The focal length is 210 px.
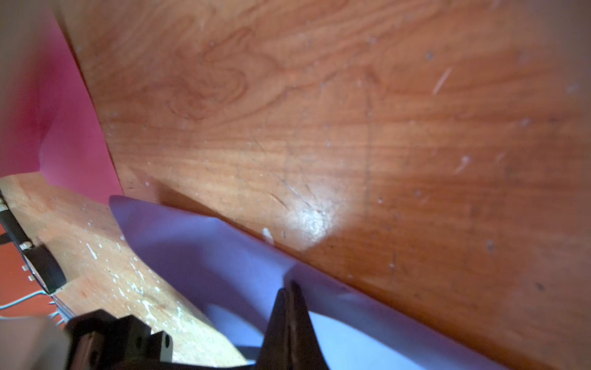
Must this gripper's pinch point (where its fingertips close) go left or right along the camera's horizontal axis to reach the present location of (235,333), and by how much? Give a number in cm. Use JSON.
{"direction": "left", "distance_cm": 3.4}

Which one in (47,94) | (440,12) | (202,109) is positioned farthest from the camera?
(47,94)

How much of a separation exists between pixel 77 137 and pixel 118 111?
0.070 m

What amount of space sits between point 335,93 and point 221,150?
53mm

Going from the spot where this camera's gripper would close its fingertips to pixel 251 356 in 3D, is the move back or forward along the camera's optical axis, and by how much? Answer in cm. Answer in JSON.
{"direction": "forward", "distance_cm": 3.6}

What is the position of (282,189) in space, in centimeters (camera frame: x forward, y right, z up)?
(8.1, -0.3, -0.3)

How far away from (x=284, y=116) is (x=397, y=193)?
0.042m

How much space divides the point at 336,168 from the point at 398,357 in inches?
2.91

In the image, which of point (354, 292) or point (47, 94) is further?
point (47, 94)

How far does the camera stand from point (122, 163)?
134 millimetres

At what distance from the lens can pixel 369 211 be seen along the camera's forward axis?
0.068 m

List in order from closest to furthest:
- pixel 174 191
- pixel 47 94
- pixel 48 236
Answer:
1. pixel 174 191
2. pixel 47 94
3. pixel 48 236

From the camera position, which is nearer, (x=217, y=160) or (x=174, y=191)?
(x=217, y=160)

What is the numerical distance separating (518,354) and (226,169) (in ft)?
0.371

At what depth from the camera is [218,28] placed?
7.2 centimetres

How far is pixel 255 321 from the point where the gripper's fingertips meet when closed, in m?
0.035

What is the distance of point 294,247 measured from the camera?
88mm

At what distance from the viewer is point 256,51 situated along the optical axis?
68 millimetres

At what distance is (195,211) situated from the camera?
11.3 cm

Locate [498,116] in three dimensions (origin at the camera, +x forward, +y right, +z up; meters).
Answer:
(0.047, 0.047, 0.014)

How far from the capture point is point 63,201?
222 millimetres

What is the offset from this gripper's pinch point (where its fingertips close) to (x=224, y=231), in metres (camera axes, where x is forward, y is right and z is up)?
(0.008, -0.033, 0.027)

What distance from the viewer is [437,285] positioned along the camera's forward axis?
0.065 metres

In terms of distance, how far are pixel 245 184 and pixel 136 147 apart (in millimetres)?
79

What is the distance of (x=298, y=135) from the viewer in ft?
0.232

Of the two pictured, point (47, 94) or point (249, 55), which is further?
point (47, 94)

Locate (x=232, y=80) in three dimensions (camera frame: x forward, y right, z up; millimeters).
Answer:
(76, -21, 34)
